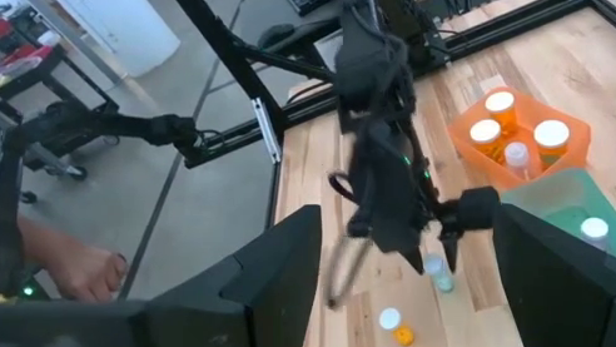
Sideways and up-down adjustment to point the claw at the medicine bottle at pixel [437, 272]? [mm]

78 to the right, then 263 down

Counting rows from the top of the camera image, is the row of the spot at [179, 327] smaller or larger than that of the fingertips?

larger

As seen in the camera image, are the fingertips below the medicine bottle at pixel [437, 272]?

no

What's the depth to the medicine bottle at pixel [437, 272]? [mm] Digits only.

506

